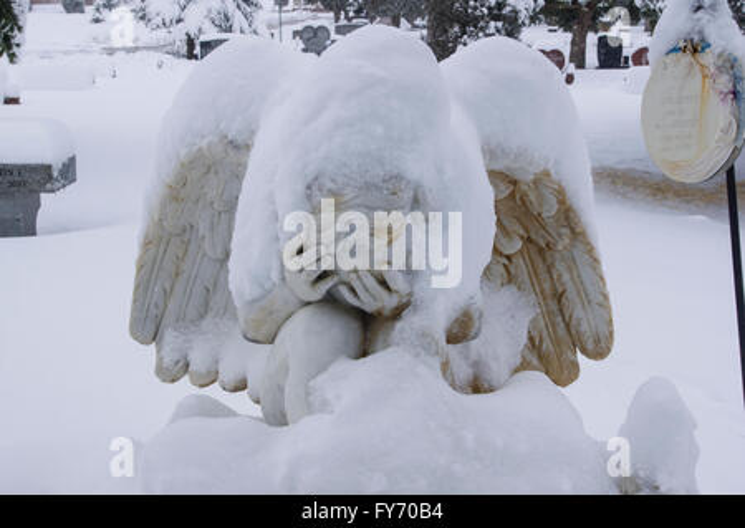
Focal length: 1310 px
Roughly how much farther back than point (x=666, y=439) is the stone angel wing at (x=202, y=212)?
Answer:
0.45 m
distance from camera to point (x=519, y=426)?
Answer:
1.66 m
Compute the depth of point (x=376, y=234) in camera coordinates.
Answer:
1.70 m
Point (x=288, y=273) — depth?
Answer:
1.74 m
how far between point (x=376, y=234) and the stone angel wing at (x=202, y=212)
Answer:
0.42 m
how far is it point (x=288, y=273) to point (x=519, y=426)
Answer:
0.36 m
